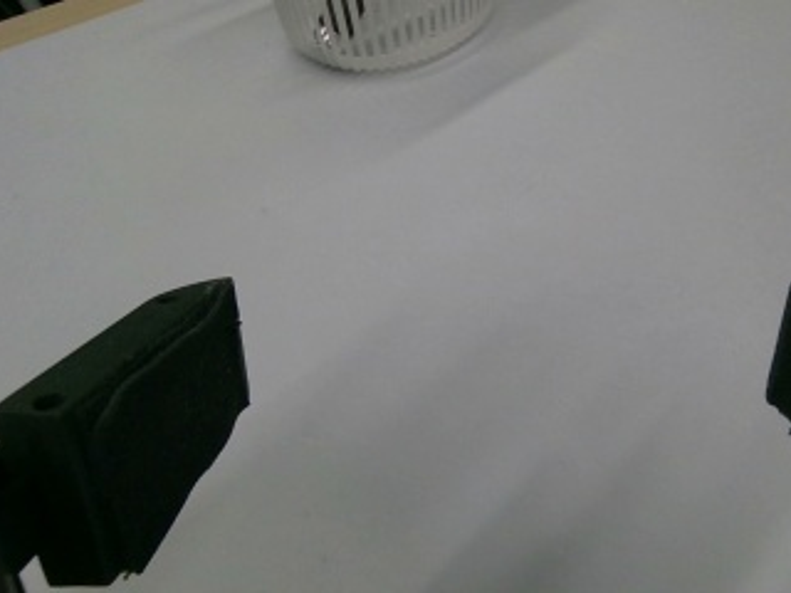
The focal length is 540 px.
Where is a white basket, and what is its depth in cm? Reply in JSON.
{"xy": [354, 33], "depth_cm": 26.3}
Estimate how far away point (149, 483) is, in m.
0.07
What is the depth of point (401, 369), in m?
0.18
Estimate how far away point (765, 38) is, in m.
0.30
